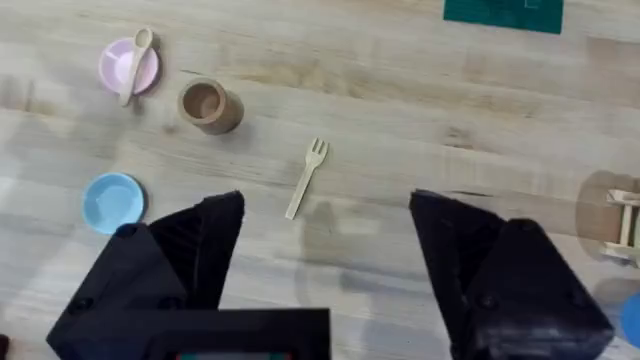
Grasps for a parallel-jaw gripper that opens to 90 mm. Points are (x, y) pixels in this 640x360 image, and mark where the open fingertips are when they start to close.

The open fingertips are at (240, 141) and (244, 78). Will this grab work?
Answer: No

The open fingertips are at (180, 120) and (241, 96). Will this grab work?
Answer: Yes

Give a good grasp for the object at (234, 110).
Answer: [[189, 132], [232, 87]]

